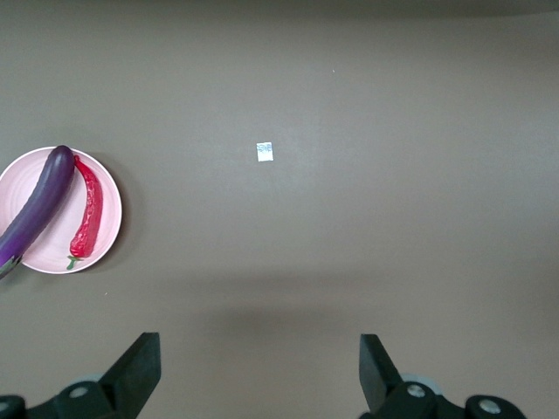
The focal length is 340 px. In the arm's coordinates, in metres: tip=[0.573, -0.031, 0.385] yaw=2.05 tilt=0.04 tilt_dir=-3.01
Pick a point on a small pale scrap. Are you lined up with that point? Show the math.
Small pale scrap: pixel (265, 152)
Going straight down, the gripper lands at: (273, 238)
Offset right in the picture ≈ -0.011 m
Offset up in the picture ≈ 0.140 m
Picture right, in the arm's axes = (cos(yaw), sin(yaw)) = (cos(2.05), sin(2.05)) = (-0.461, 0.887)
Picture up, in the arm's axes = (-sin(yaw), cos(yaw)) = (-0.887, -0.461)
Move = offset right * picture right + offset up * picture up = -0.011 * (-0.461, 0.887) + 0.140 * (-0.887, -0.461) = (-0.119, -0.074) m
Target = tip + move = (0.573, -0.031) + (-0.119, -0.074) = (0.454, -0.105) m
Distance to move = sqrt((-0.119)^2 + (-0.074)^2) = 0.140 m
Lined up (within 0.02 m)? 0.140 >= 0.02, so no
